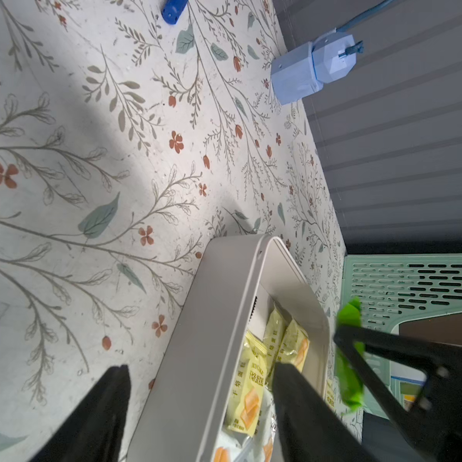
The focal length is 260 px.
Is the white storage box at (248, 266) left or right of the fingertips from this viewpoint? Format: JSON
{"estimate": "right"}
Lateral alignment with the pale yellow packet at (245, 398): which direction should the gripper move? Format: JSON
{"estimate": "right"}
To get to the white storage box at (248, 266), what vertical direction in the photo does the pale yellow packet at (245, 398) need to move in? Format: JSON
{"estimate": "up"}
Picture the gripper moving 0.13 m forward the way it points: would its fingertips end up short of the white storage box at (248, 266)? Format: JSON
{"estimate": false}
